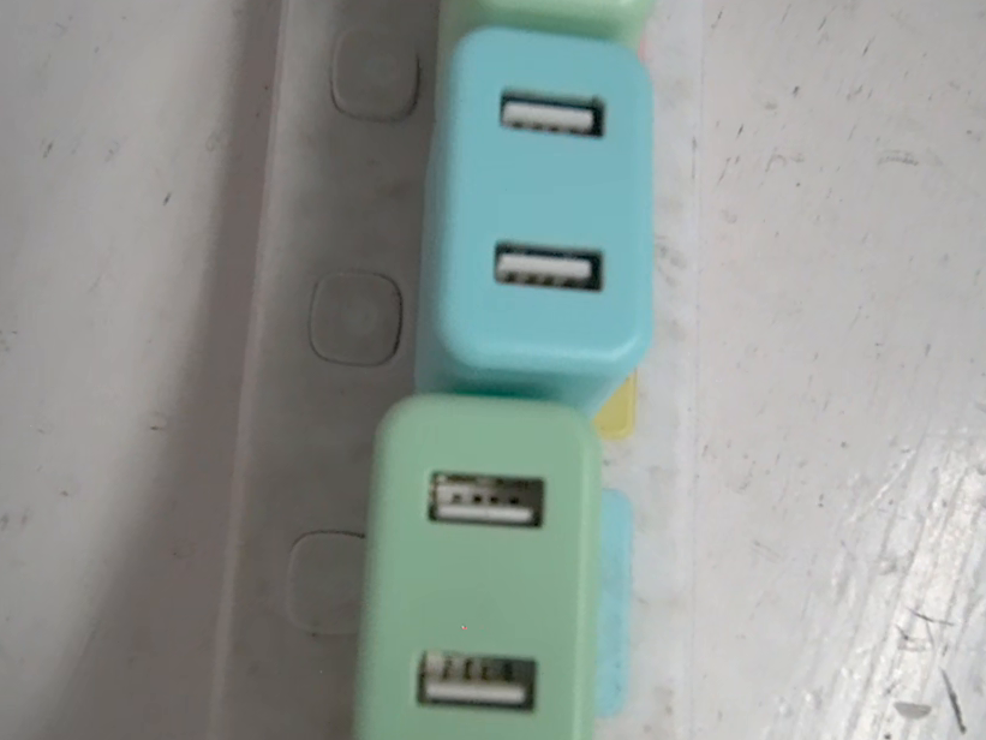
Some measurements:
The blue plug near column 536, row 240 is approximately 0.026 m in width.
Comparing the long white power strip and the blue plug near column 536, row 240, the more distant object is the long white power strip.
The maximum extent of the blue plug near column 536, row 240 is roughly 0.041 m.
